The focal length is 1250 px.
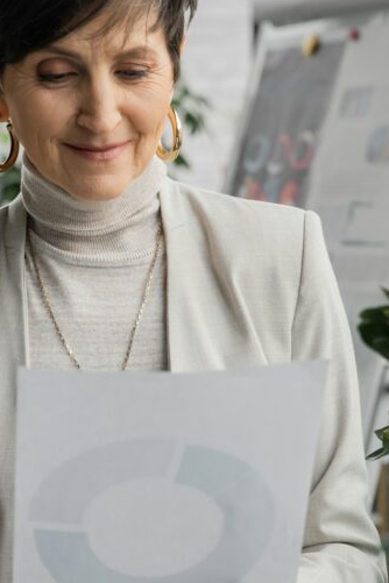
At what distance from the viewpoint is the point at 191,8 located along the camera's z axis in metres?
1.11

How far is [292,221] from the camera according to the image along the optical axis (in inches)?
45.6

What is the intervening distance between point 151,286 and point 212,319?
0.07m

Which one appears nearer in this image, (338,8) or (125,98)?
(125,98)

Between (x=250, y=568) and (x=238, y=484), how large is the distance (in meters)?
0.07

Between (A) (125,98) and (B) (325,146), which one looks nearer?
(A) (125,98)

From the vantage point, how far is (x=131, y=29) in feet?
3.37

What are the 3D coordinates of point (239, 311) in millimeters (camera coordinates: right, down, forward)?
(40, 18, 1107)

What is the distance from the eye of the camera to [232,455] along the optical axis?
889 mm

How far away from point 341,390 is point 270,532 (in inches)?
8.3

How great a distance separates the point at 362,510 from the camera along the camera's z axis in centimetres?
109

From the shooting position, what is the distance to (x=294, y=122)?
2464mm

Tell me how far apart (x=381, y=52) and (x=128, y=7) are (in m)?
1.40

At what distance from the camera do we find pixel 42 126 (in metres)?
1.04

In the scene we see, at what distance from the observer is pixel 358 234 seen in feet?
7.31

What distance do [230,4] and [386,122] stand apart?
1.21 m

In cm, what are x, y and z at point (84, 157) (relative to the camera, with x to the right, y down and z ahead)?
(-9, -11, 106)

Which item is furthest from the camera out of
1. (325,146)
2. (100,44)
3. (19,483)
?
(325,146)

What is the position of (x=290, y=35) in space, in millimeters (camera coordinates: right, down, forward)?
(197, -524, 2581)

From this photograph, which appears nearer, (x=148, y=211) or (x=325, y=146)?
(x=148, y=211)

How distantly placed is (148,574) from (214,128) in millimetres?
2547

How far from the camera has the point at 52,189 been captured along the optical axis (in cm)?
111

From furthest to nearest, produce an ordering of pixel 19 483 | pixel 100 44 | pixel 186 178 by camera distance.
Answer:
pixel 186 178 > pixel 100 44 > pixel 19 483
